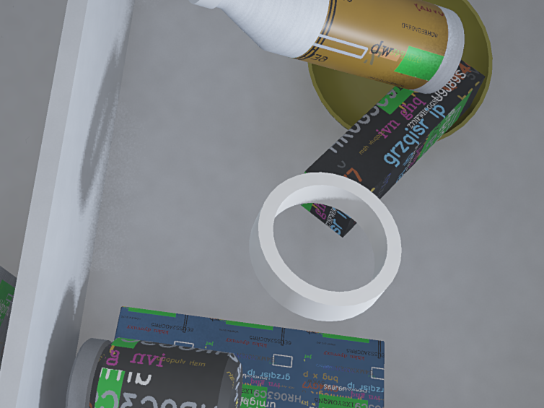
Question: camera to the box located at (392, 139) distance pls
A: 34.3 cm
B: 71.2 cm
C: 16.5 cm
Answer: B

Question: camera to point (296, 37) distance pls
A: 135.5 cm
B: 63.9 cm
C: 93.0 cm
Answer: B

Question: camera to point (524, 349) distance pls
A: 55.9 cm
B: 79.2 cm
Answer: B

